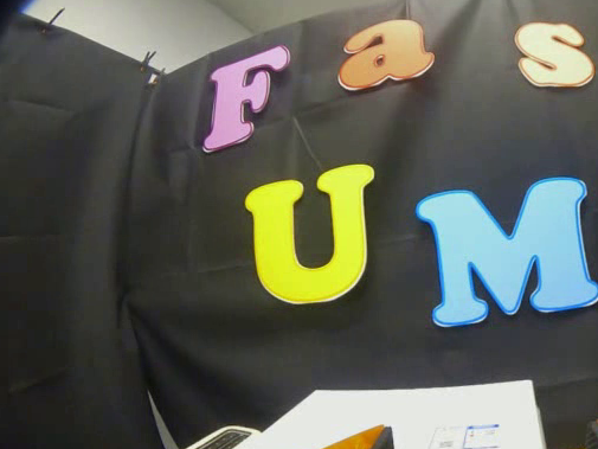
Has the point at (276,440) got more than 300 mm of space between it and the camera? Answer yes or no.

yes

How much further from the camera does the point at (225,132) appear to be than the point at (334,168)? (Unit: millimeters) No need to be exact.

158

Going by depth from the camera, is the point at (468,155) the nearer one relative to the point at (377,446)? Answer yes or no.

no

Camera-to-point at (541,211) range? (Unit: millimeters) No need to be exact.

639

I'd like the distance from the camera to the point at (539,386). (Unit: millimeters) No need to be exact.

584

